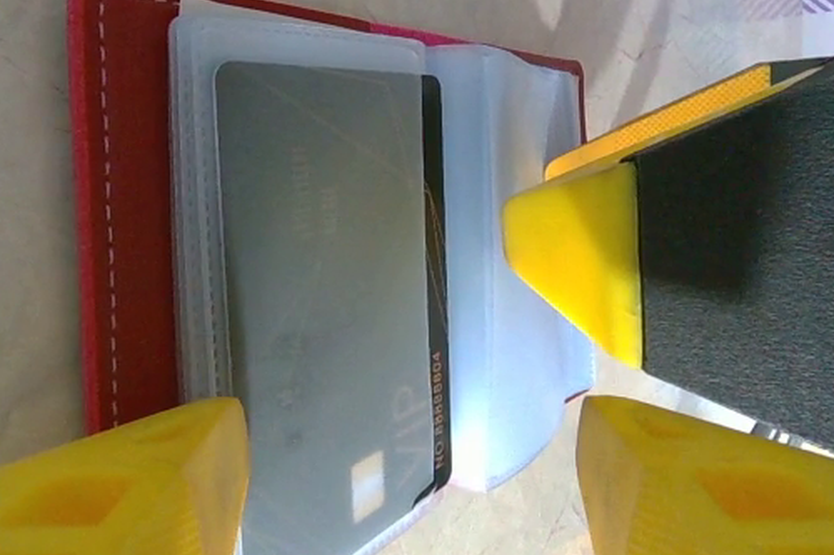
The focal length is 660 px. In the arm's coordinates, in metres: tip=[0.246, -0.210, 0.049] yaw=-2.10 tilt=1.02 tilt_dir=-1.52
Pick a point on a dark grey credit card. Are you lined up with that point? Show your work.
Dark grey credit card: pixel (332, 284)
Going straight down, the gripper lands at: (306, 407)
Gap right in the image ≈ 0.005 m
Gap up in the image ≈ 0.019 m
Image right, in the arm's axes = (cos(yaw), sin(yaw)) = (cos(-2.10), sin(-2.10)) = (-0.505, -0.863)
Image up, in the arm's axes = (-sin(yaw), cos(yaw)) = (0.863, -0.505)
Move = gap right × image right + gap up × image up = 0.005 × (-0.505, -0.863) + 0.019 × (0.863, -0.505) = (0.014, -0.014) m
New position = tip + move = (0.246, -0.210) + (0.014, -0.014) = (0.260, -0.224) m
Distance to move = √(0.014² + (-0.014)²) = 0.01980 m
Lined up (within 0.02 m)? 0.01980 < 0.02, so yes
